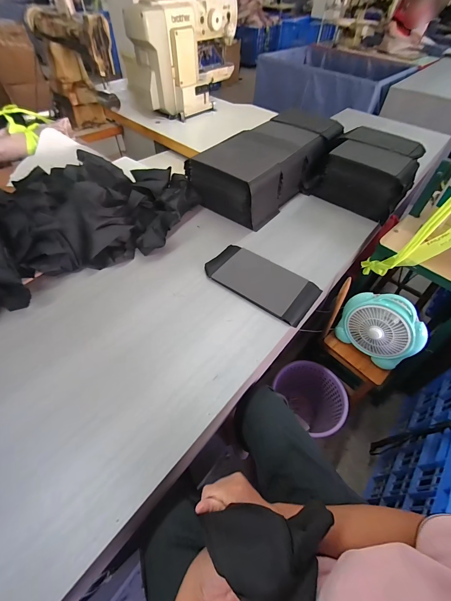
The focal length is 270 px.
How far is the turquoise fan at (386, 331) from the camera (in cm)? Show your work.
Edges: (346, 302), (419, 351)
Real size ~ 28.3 cm
Size in pixels = sqrt((419 - 346)**2 + (351 - 302)**2) = 88 px
Distance from the camera = focal length * real size / size in pixels = 270 * 28.3 / 88 = 86.8 cm
